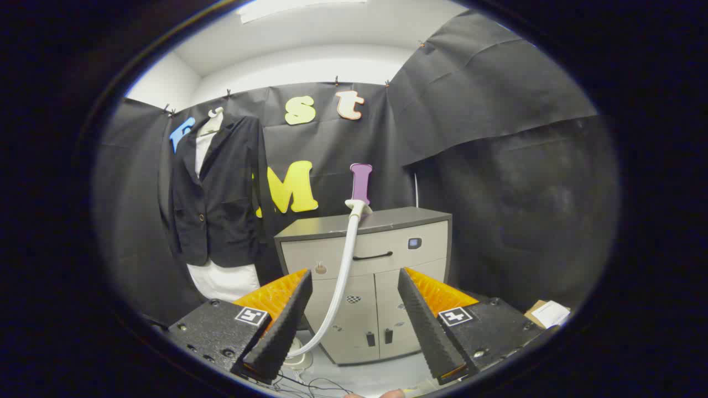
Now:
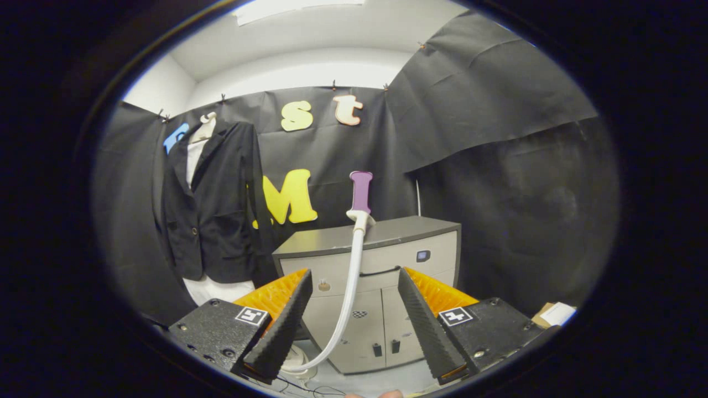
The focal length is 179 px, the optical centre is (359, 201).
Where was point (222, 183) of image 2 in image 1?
[228, 173]
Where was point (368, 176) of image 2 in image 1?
[368, 168]
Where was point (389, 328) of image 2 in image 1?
[382, 316]
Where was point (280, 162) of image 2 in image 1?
[283, 154]
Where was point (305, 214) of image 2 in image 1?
[306, 204]
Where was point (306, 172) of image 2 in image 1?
[308, 164]
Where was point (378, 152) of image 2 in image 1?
[378, 146]
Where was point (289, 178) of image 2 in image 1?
[291, 169]
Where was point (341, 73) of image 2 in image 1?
[343, 69]
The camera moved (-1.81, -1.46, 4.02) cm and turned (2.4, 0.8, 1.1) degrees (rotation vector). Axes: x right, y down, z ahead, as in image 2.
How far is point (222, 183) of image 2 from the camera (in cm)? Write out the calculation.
Same point in image 1: (228, 173)
Lens distortion: too large to triangulate
Estimated depth ≈ 42.6 cm
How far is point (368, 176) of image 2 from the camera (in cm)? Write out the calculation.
Same point in image 1: (368, 168)
Lens distortion: small
Corrected for the turn = (368, 168) rotated by (-2.4, -0.8, -1.1) degrees = (365, 176)
Shift in x = 365 - 368 = -3 px, too small to triangulate
Estimated depth ≈ 101.9 cm
